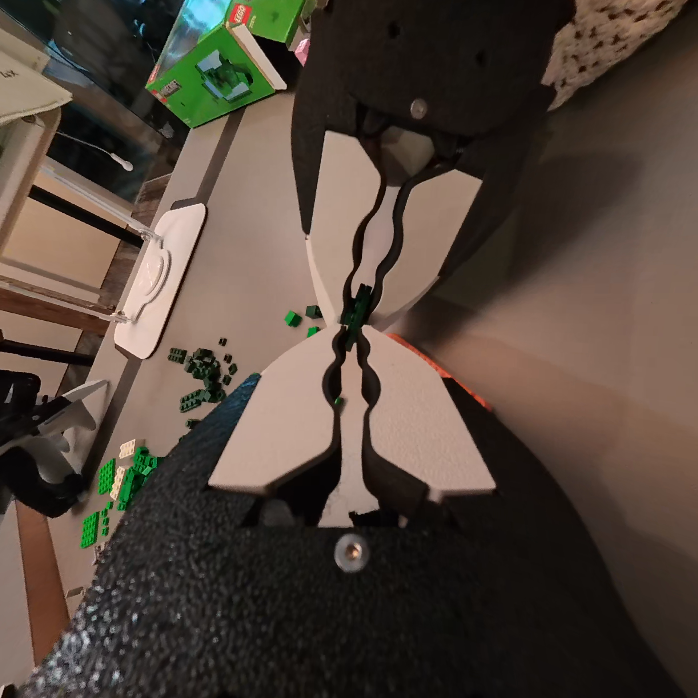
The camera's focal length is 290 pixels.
The grey tabletop seen at (x=245, y=234) — depth? Tell me briefly. Answer: About 32.4 cm.
Distance of point (x=367, y=343) from the lens? Answer in a sentence. Answer: Point (x=367, y=343) sits about 11.3 cm away.
Point (x=358, y=232) is how far from the grey tabletop seen at (x=245, y=234)? Answer in a sentence. Answer: I get 23.7 cm.
Please tell me the depth of the green cardboard lego box seen at (x=211, y=75) as seen from the camera. Tell me briefly. Answer: Looks like 37.7 cm.
Of point (x=312, y=112) and point (x=55, y=155), is the latter farther from the camera? Answer: Yes.
